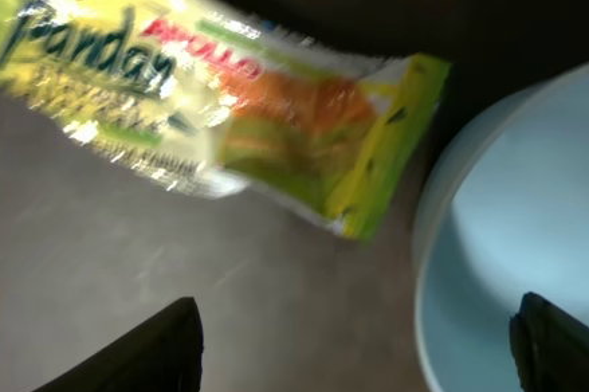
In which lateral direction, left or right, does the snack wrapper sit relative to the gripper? Left, that's it.
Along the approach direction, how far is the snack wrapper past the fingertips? Around 50 millimeters forward.
